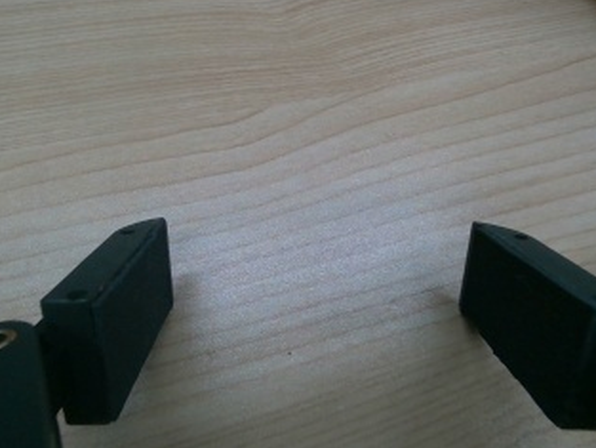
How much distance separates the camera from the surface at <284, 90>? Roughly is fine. Approx. 6in.
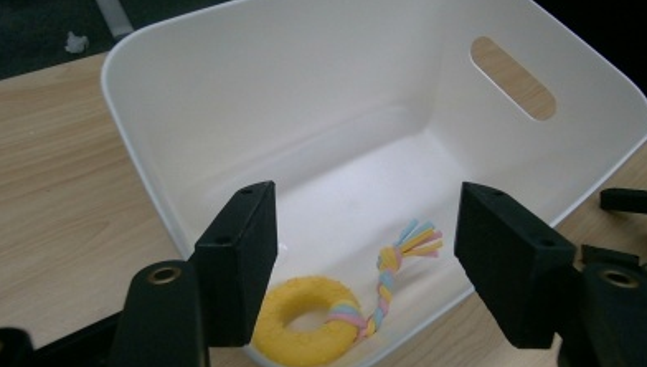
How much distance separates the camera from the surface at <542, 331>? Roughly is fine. Approx. 3in.
